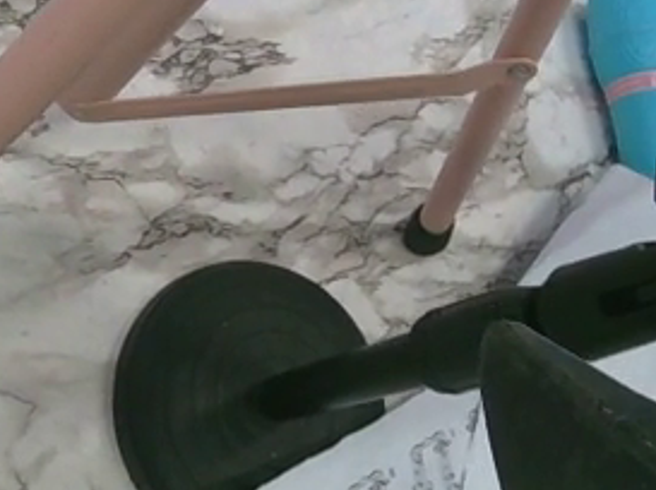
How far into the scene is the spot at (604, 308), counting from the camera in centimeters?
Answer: That's 21.6 cm.
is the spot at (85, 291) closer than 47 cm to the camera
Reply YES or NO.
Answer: YES.
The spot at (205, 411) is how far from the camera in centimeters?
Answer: 32.6 cm, roughly.
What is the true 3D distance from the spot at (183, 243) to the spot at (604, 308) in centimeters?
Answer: Estimated: 18.7 cm.
